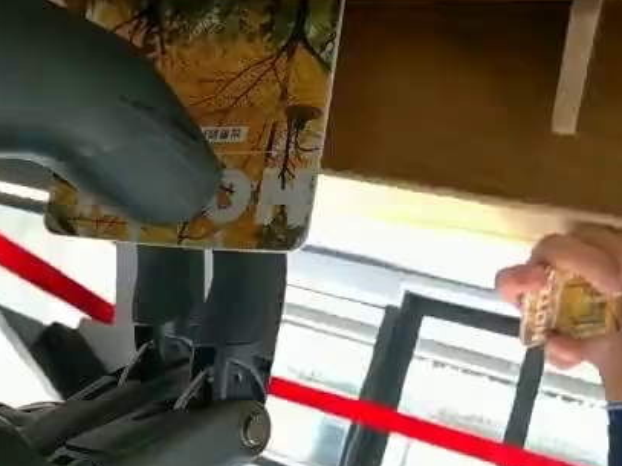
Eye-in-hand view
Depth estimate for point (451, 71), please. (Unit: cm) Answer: ~13.4 centimeters
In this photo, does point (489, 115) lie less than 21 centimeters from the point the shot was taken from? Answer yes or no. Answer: yes
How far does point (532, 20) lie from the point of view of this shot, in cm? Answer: ~13.4 centimeters
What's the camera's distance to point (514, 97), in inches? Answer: ~5.1 inches
